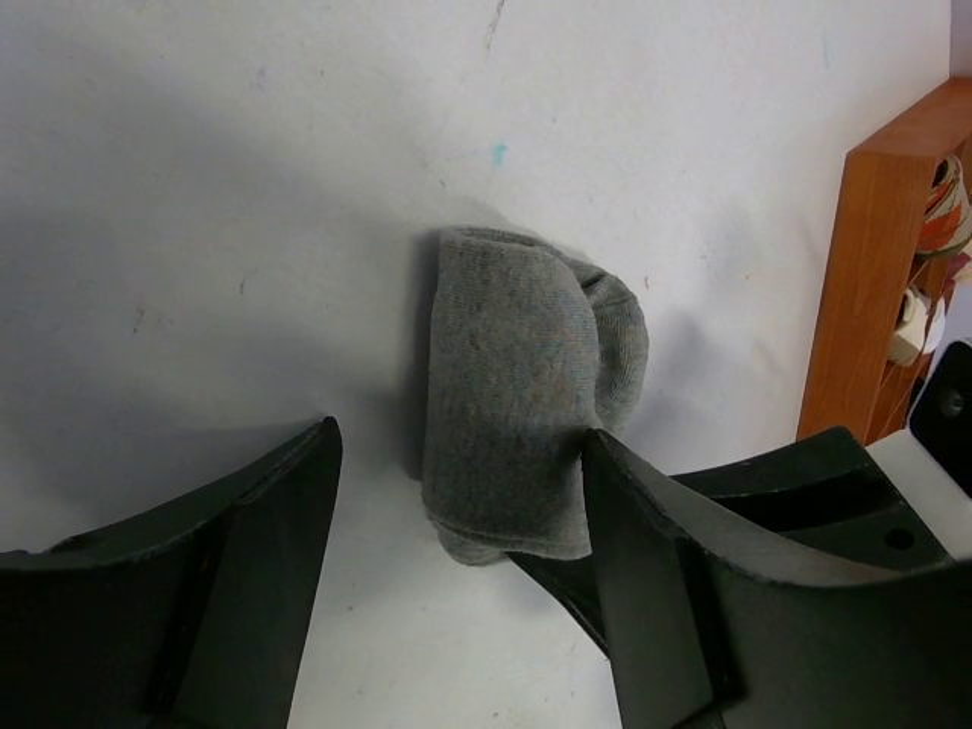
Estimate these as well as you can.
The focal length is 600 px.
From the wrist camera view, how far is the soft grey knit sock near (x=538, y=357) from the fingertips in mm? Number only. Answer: 28
